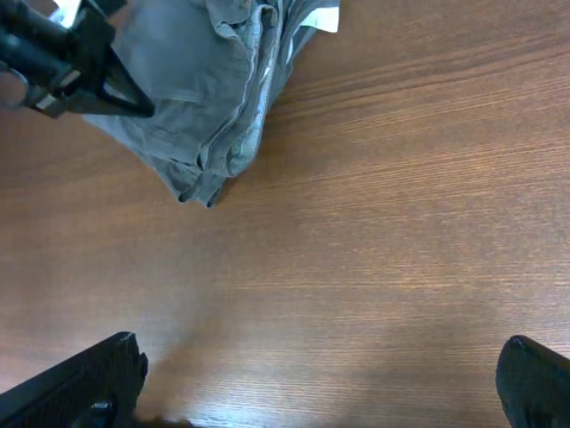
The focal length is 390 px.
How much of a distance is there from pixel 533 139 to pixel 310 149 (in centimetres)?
20.3

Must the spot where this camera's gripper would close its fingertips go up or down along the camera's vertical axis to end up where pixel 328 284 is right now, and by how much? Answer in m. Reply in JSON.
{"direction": "down", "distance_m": 0.033}

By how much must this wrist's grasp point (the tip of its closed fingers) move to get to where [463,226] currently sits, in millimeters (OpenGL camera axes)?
(144, 24, -221)

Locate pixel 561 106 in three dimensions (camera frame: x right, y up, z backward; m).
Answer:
(0.223, 0.087, -0.290)

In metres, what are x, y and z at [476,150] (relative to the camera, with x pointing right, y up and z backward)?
(0.165, 0.055, -0.317)

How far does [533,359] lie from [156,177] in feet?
1.566

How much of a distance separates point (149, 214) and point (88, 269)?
125 millimetres

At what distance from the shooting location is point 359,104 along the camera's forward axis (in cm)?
37.6

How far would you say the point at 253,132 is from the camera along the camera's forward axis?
1.355ft

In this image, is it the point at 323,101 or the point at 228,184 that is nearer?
the point at 323,101

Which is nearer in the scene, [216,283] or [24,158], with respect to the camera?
[216,283]

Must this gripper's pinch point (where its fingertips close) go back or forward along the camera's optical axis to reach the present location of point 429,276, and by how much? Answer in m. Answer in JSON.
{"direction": "forward", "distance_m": 0.230}

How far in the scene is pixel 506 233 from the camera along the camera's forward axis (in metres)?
0.299

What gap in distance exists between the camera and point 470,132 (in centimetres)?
32.1

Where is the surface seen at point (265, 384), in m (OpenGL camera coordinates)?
(-0.019, -0.171, -0.390)

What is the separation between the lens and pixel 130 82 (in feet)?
1.340

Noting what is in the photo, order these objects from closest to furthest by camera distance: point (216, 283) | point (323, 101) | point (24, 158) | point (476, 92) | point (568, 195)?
1. point (568, 195)
2. point (476, 92)
3. point (323, 101)
4. point (216, 283)
5. point (24, 158)

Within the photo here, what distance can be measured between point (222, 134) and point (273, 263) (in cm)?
15.3

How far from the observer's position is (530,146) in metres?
0.298

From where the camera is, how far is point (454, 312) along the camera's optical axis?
31.2 centimetres

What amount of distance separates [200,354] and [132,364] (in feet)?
1.184

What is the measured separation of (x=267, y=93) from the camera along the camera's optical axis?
1.357 feet

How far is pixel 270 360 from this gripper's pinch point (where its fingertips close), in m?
0.317

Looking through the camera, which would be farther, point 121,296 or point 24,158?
point 24,158

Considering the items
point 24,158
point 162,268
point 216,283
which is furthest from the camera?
point 24,158

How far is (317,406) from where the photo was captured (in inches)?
14.19

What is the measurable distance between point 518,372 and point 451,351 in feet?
0.837
